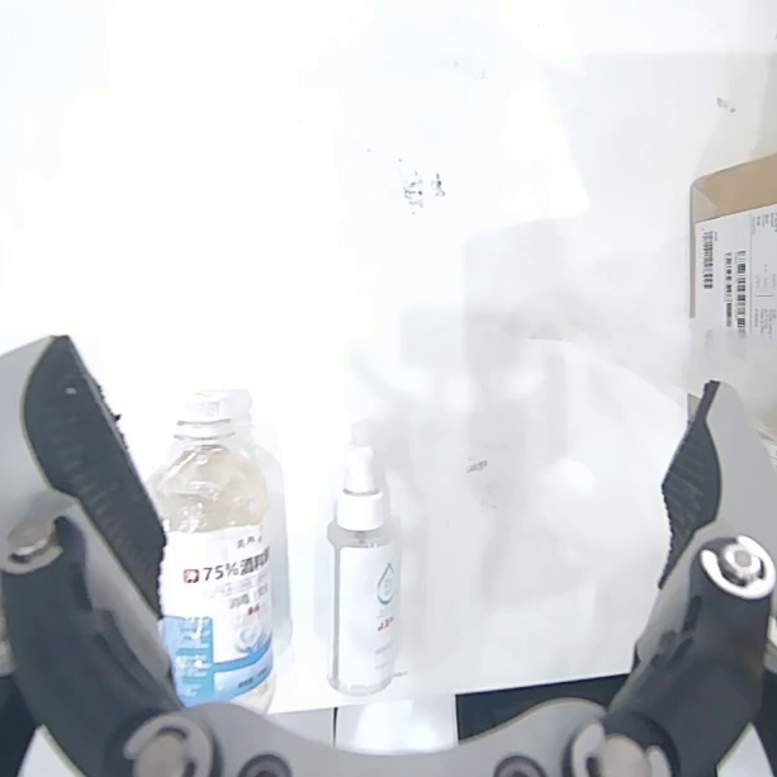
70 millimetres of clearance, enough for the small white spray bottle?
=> yes
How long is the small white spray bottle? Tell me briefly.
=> 153 millimetres end to end.
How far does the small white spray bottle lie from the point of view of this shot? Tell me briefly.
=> I'd estimate 332 millimetres.
